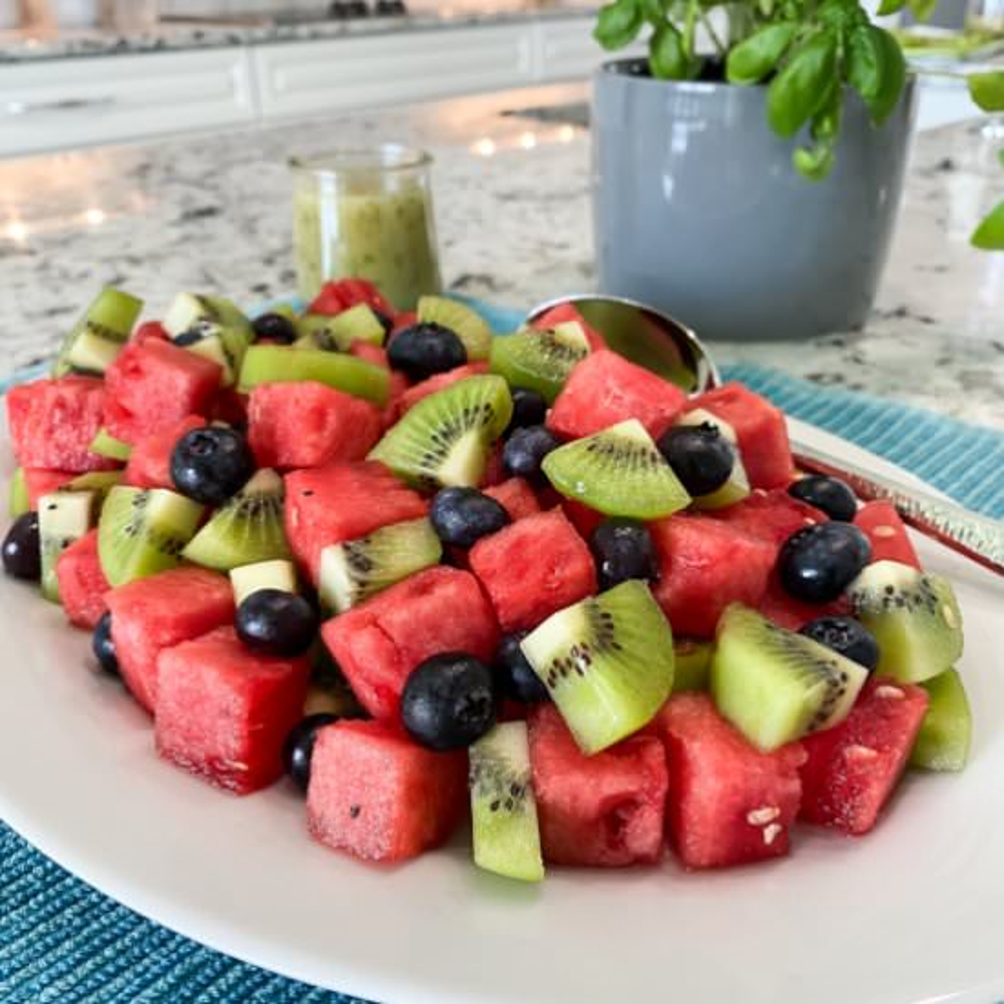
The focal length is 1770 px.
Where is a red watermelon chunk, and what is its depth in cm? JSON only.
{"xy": [409, 634], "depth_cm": 36.7}
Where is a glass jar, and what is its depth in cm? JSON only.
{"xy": [366, 221], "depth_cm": 61.8}
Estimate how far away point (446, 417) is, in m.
0.416
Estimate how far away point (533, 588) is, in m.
0.376
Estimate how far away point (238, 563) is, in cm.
40.1
